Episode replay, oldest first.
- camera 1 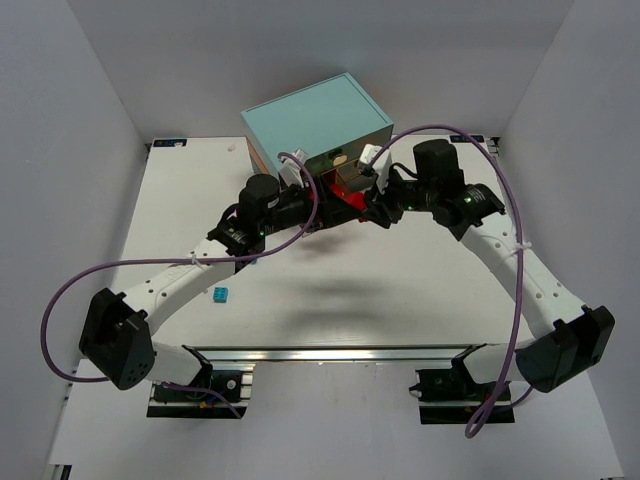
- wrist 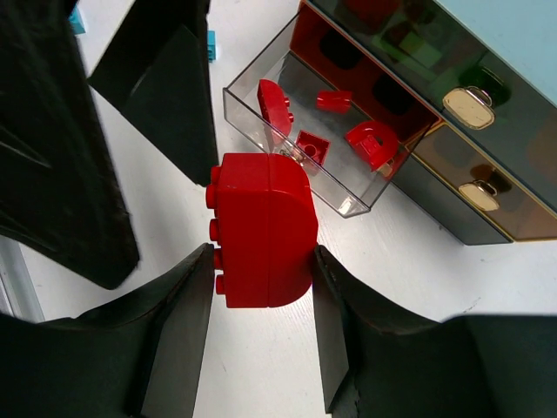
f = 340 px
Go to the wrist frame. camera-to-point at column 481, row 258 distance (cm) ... 46
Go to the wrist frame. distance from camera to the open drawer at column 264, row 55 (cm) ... 30
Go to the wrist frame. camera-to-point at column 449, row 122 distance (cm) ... 30
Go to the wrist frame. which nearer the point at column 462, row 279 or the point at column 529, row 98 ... point at column 529, row 98
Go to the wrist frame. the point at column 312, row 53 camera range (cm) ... 36
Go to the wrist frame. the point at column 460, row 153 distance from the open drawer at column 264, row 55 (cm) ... 21
